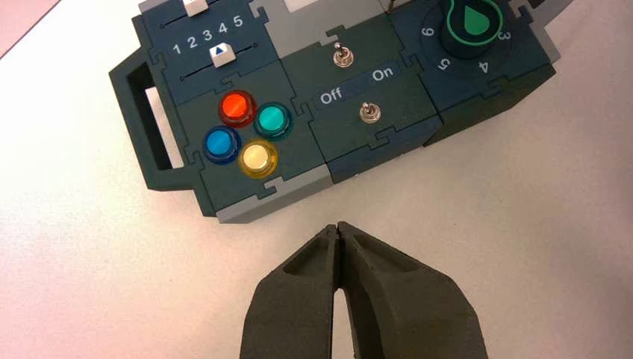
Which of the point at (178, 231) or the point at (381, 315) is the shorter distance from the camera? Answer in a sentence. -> The point at (381, 315) is the nearer one.
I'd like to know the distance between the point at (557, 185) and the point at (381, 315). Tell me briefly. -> Best guess: 338 mm.
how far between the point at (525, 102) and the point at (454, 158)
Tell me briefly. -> Looks like 97 mm.
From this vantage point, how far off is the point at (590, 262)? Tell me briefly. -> Around 315 mm.
